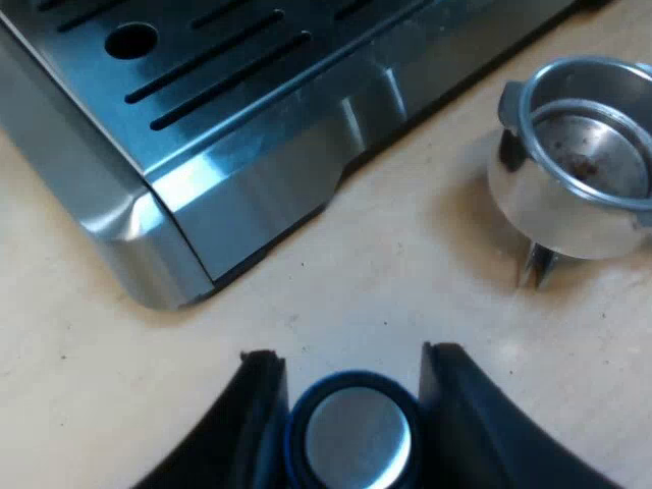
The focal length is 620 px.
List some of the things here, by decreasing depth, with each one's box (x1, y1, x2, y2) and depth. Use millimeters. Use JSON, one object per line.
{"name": "metal portafilter", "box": [488, 57, 652, 287], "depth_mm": 204}
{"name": "silver espresso machine", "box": [0, 0, 578, 309], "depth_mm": 200}

